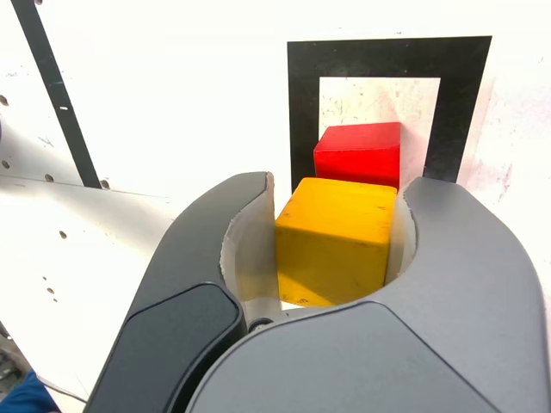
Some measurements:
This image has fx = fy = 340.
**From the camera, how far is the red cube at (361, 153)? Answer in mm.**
I'd estimate 157 mm.

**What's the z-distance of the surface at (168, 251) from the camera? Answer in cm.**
The depth is 8.5 cm.

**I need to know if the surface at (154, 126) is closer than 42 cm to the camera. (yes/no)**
yes

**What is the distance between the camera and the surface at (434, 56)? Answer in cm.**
Around 16.2 cm.

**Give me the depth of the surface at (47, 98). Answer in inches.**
Approximately 10.1 in.

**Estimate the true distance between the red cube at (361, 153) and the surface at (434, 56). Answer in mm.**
I get 62 mm.

